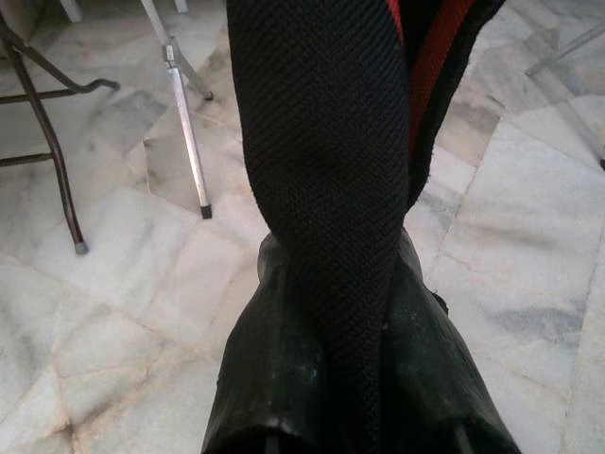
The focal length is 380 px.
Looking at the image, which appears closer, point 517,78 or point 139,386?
point 139,386

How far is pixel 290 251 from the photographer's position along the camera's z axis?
0.203 feet

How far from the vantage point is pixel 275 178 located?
0.060m

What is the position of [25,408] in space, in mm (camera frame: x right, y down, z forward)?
(-519, 335, 716)

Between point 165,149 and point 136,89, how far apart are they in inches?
12.09

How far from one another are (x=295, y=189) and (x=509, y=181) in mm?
1063

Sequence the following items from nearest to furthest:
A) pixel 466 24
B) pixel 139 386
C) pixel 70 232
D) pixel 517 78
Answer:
pixel 466 24, pixel 139 386, pixel 70 232, pixel 517 78

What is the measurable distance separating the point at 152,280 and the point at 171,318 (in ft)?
0.332

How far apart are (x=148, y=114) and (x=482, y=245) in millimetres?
974

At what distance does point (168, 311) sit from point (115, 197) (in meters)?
0.346

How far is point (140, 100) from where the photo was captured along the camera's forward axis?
1.152 m

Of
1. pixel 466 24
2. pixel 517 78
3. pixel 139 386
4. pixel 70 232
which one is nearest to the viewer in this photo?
pixel 466 24

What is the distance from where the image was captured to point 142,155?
3.347 feet

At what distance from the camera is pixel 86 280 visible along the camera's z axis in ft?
2.752

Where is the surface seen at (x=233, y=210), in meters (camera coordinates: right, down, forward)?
(-0.166, -0.047, 0.923)

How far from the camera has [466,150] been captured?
40.35 inches

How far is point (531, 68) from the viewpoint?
1.218 m

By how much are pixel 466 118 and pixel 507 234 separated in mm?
386

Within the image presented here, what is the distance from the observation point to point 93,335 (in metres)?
0.778

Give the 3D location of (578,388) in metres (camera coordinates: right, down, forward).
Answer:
(0.524, 0.299, 0.717)

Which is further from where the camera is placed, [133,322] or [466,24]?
[133,322]

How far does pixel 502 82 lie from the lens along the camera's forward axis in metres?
1.186

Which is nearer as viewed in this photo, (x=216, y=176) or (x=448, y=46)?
(x=448, y=46)
